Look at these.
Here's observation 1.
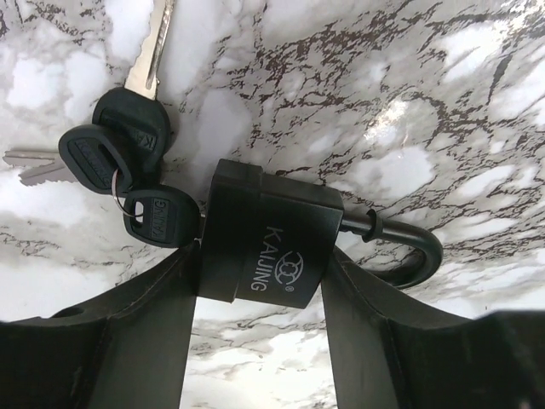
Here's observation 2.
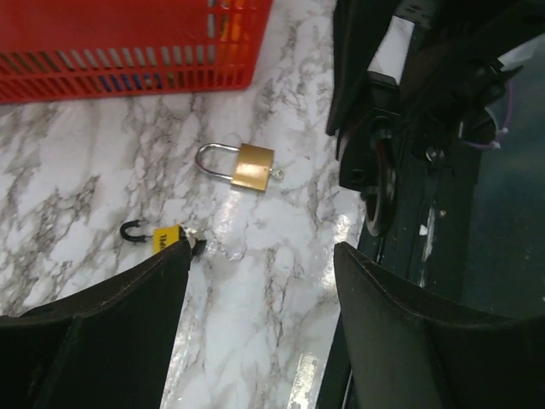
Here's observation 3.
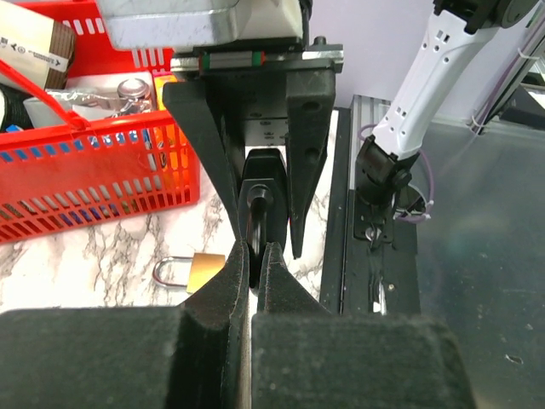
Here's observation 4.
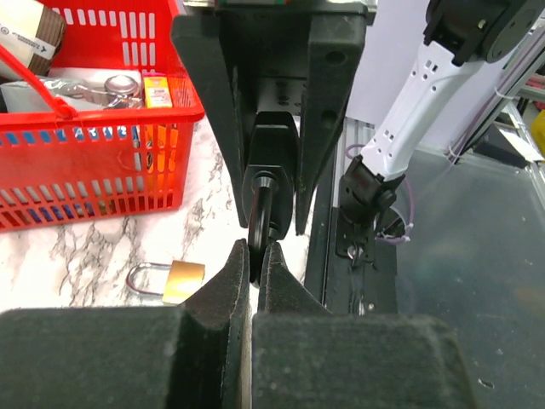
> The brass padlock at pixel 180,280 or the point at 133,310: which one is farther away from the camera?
brass padlock at pixel 180,280
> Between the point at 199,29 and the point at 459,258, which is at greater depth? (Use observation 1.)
point at 459,258
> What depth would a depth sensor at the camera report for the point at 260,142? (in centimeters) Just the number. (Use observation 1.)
12.7
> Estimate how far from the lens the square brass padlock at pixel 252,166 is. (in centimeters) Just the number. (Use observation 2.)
48.0
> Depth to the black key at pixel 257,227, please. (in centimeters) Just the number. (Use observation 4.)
14.6
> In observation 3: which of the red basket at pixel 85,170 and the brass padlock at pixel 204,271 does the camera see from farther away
brass padlock
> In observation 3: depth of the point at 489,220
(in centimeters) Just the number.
63.3
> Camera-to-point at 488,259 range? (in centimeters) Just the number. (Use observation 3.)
58.4
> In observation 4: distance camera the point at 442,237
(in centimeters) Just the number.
66.1
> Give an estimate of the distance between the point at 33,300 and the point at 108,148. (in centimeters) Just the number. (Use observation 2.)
22.2
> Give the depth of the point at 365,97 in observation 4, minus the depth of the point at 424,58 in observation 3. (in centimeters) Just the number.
37.6
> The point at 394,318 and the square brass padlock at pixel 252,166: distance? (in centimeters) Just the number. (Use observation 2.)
41.9
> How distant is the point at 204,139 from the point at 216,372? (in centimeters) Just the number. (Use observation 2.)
32.1
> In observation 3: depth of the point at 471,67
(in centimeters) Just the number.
69.6
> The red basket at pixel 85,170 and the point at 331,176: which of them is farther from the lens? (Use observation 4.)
point at 331,176
